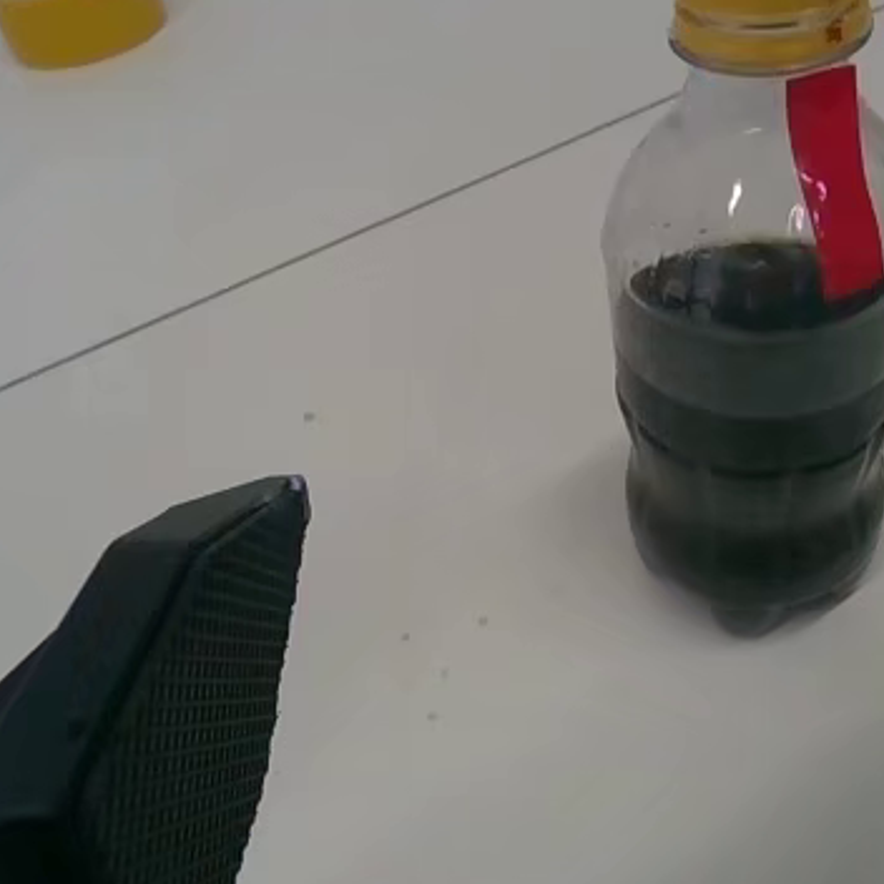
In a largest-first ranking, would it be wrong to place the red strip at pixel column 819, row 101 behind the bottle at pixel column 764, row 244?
no
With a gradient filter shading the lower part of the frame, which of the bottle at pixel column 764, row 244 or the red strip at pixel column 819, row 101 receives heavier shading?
the bottle
